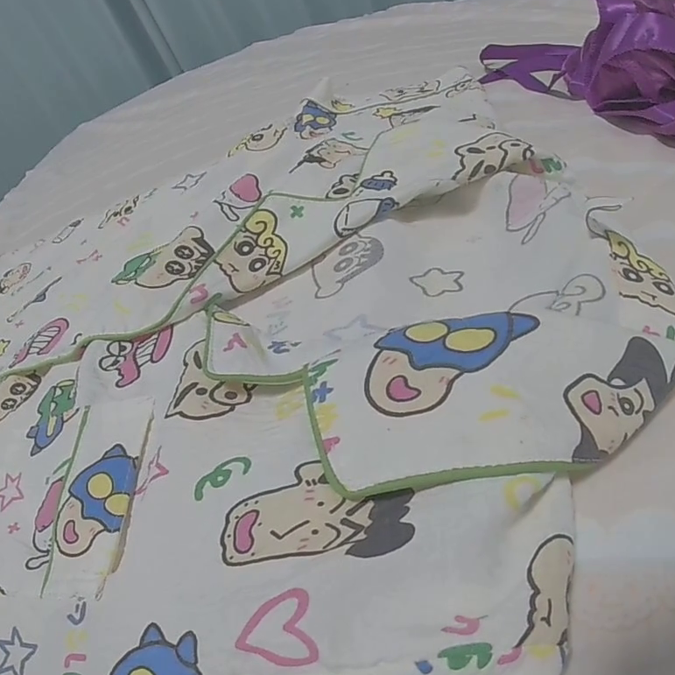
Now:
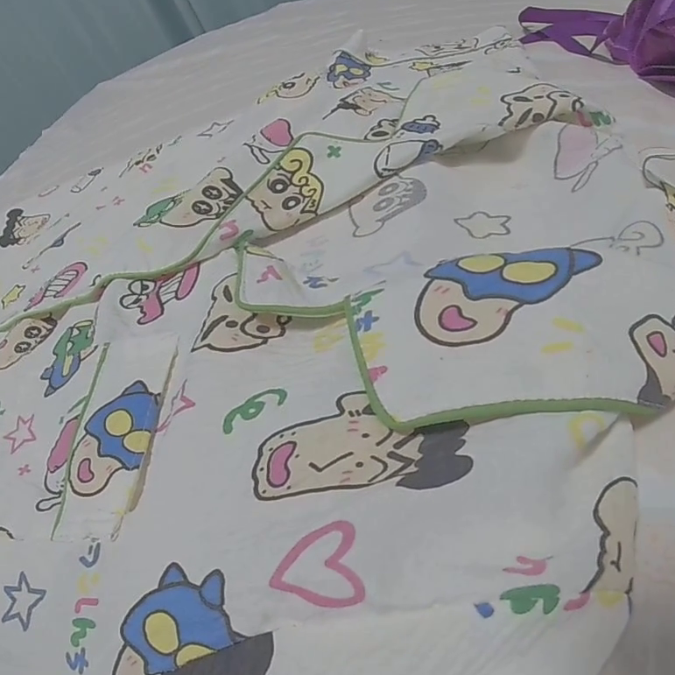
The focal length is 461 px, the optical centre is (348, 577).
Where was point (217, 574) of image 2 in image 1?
[190, 635]
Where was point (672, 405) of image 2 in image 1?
[609, 459]
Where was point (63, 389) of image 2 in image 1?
[48, 449]
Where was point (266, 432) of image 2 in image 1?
[233, 500]
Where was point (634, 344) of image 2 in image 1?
[568, 405]
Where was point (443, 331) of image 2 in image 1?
[390, 401]
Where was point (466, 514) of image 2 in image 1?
[408, 578]
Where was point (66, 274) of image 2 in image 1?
[48, 330]
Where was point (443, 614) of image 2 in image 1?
[388, 671]
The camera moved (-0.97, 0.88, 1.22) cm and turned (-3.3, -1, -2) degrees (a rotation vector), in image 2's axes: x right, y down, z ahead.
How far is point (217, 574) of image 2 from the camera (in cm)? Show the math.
In image 1: (190, 635)
Lens distortion: small
Without the rotation = (190, 635) rotated by (3.3, 1, 2) degrees = (198, 603)
Parallax in y = 603 - 574 = 29 px
Pixels from centre = 603 - 577 = 26 px
Depth = (focal length × move down - pixels from centre × move ahead) / parallax = (461 × 0.88 - 26 × 1.22) / 29 = (405.68 - 31.72) / 29 = 373.96 / 29 = 12.9 cm
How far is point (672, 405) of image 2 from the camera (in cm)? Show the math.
In image 1: (609, 459)
Lens distortion: too large to triangulate
Depth by eye ≈ 11.4 cm
